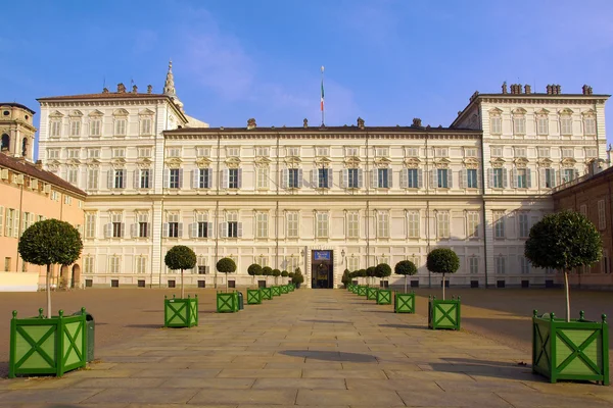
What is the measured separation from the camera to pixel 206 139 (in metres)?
60.8

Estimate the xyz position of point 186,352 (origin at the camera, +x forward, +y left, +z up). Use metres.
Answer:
(12.95, 2.71, -3.36)

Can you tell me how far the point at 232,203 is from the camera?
59.9m

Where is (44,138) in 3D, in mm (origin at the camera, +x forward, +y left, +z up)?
(60875, 27852, 7004)

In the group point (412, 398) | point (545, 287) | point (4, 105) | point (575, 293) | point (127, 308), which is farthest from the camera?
point (4, 105)

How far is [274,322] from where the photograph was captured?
807 inches

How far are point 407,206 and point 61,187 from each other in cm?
3402

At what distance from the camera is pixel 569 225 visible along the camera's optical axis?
13.3 meters

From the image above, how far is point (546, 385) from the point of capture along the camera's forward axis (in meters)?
9.53

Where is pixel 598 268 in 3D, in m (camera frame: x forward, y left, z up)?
(49.16, -25.03, -5.57)

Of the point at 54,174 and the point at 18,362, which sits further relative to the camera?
the point at 54,174

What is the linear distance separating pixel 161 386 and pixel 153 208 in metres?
52.4

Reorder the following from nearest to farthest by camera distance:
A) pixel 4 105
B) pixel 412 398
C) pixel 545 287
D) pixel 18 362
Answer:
pixel 412 398 → pixel 18 362 → pixel 545 287 → pixel 4 105

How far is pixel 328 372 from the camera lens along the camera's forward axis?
10.3 m

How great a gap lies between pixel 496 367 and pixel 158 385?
250 inches

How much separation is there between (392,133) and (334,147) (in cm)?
632

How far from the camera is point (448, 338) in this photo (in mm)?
16016

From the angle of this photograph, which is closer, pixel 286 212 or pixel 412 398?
pixel 412 398

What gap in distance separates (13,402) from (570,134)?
62.1 metres

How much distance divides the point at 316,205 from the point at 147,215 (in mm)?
17613

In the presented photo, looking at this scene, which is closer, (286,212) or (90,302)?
(90,302)

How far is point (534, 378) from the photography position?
1005 centimetres

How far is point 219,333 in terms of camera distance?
16953mm
